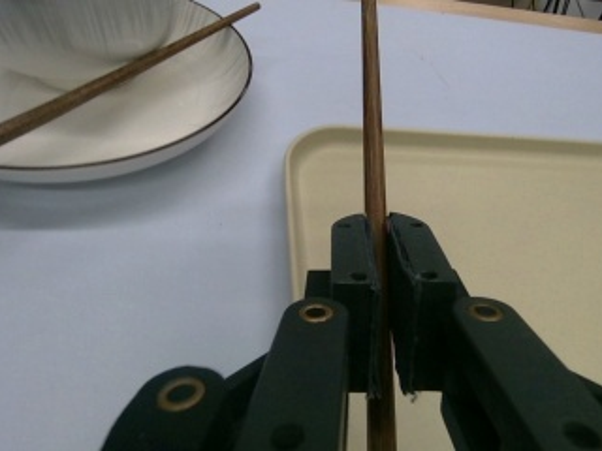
### From where the camera sits, does point (x=44, y=153) lie nearer than point (x=14, y=324)?
Nope.

### What depth would a depth sensor at the camera report for the white plate near (x=134, y=132)?
8.9 inches.

### How far does the camera sit from the beige tray near (x=538, y=226)?
8.7 inches.

### If you measured straight from the white plate near (x=134, y=132) to the beige tray near (x=538, y=226) with a ruler, what would you get?
9.1 inches.

### If you stretched a string from point (x=236, y=66) straight to point (x=352, y=44), how long would it be?
5.1 inches.

### Figure out whether point (x=482, y=352) or point (x=352, y=44) is nearer the camera.
Point (x=482, y=352).

